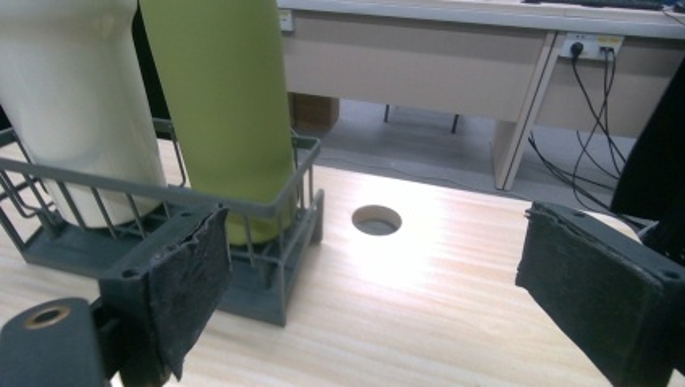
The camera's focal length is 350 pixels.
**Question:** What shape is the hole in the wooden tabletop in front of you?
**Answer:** The hole in the tabletop is round.

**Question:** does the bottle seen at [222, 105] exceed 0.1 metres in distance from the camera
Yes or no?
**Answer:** yes

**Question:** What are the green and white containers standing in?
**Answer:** A grey rack with open sides.

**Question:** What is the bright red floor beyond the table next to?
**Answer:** The floor is grey, not red.

